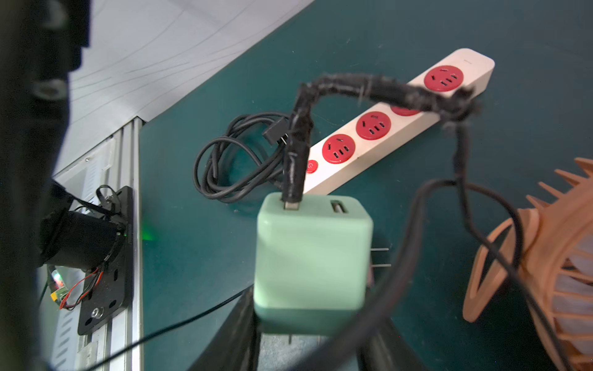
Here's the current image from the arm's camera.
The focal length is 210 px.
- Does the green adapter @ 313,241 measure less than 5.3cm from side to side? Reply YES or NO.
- YES
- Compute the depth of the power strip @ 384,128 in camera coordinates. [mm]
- 228mm from the camera.
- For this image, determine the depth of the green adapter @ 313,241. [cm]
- Close to 7.1cm.
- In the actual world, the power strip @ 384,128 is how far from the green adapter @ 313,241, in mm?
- Just about 194mm.
